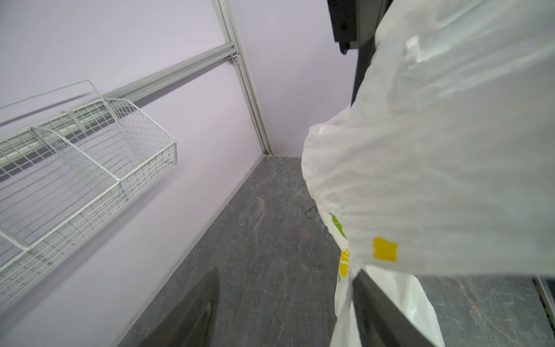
closest between the spot at pixel (101, 313) and the spot at pixel (177, 42) = the spot at pixel (101, 313)
the spot at pixel (179, 261) compared to the spot at pixel (205, 188), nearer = the spot at pixel (179, 261)
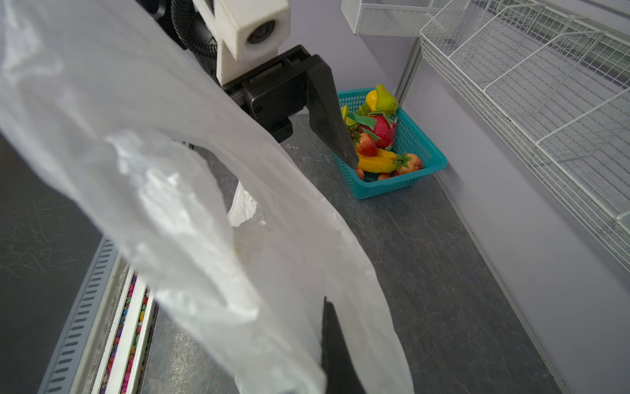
closest between the spot at pixel (469, 231) and the spot at pixel (561, 336) = the spot at pixel (561, 336)
the spot at pixel (496, 258) compared to the spot at pixel (573, 148), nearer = the spot at pixel (573, 148)
